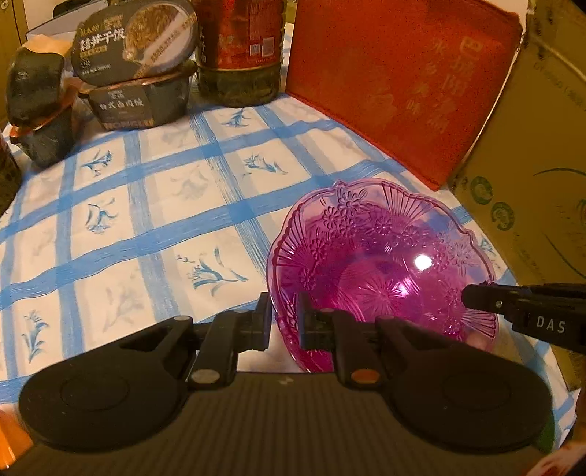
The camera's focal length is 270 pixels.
(1) Which is closest to the camera between the point at [479, 167] and the point at [326, 285]?
Solution: the point at [326, 285]
(2) Which is closest to the camera between the point at [483, 94] and the point at [379, 28]?
Solution: the point at [483, 94]
(3) Which is closest to the camera between the point at [365, 43] and the point at [487, 274]?
Solution: the point at [487, 274]
(4) Tell me the distance between the point at [326, 285] and the point at [483, 94].
Solution: 0.283 metres
(5) distance from camera to the point at [141, 166]?
Solution: 0.324 metres
(6) Find the real distance, not the image one, between the point at [141, 166] and the point at [479, 167].
Solution: 0.461 metres
